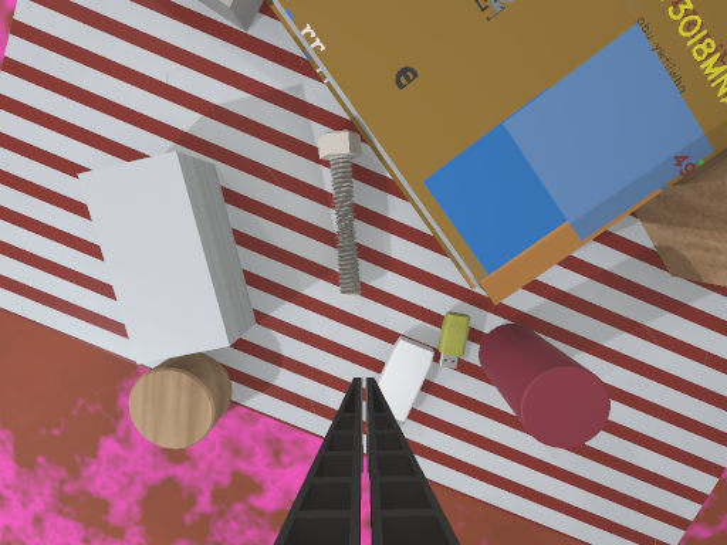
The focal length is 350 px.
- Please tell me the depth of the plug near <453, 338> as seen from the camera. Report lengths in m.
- 0.160 m
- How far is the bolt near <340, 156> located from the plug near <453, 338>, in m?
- 0.094 m
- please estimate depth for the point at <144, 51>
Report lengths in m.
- 0.154 m
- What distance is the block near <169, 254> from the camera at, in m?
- 0.134 m
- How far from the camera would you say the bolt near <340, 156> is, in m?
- 0.145 m
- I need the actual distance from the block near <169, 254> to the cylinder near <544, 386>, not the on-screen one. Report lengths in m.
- 0.142 m
